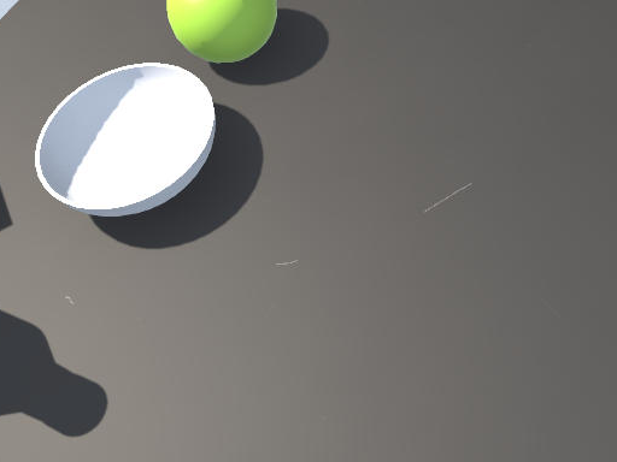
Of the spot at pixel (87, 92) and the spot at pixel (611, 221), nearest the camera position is the spot at pixel (611, 221).
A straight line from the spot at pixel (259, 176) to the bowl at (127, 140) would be eleven centimetres long.
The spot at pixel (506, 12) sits fifty-six centimetres from the camera.
